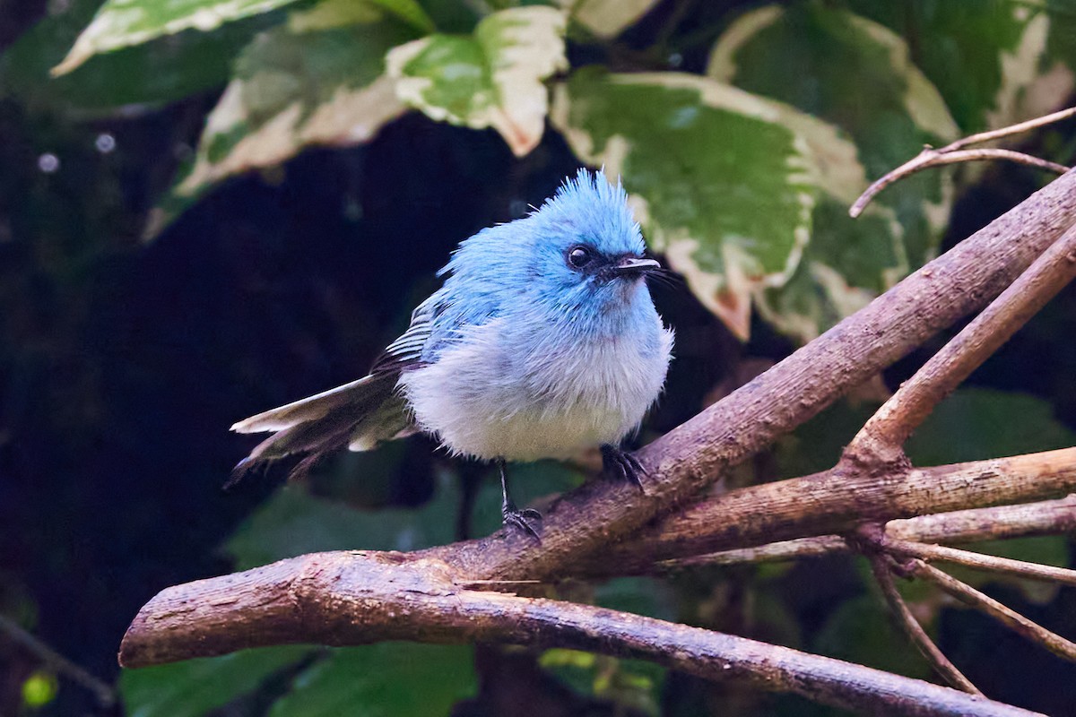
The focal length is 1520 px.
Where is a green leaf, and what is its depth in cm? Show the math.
Pixel: (708, 177)
Edges: (566, 82), (809, 237)
Apparent size = √((809 − 566)² + (237 − 82)²) = 288 px
Physical size ≈ 6.2 cm
Depth = focal length × physical size / apparent size = 1520 × 6.2 / 288 = 32.7 cm
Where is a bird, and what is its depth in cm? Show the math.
Pixel: (510, 351)
Edges: (229, 480), (658, 271)
Apparent size = √((658 − 229)² + (480 − 271)²) = 477 px
Physical size ≈ 9.7 cm
Depth = focal length × physical size / apparent size = 1520 × 9.7 / 477 = 30.9 cm
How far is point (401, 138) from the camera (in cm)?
41.1
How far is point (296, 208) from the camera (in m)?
0.42
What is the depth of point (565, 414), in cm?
30.5
